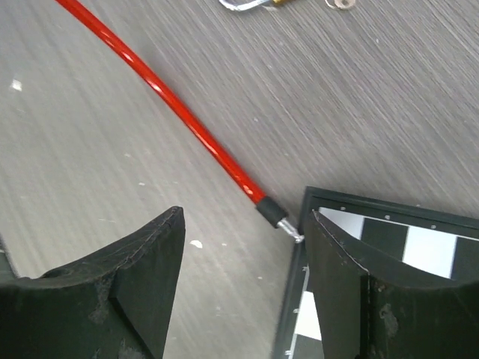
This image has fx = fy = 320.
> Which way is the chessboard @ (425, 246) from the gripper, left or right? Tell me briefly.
Compared with the jaws, the chessboard @ (425, 246) is off to the right.
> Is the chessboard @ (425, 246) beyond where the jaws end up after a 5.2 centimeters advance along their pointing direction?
No
